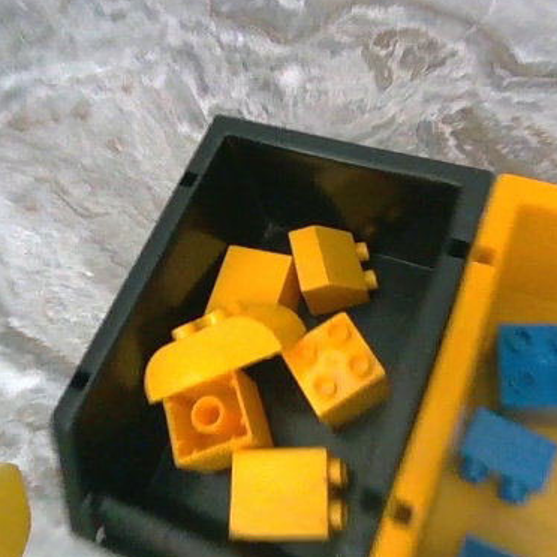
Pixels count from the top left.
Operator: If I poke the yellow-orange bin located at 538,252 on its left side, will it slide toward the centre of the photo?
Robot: no
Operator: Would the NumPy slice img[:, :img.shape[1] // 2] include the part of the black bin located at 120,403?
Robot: yes
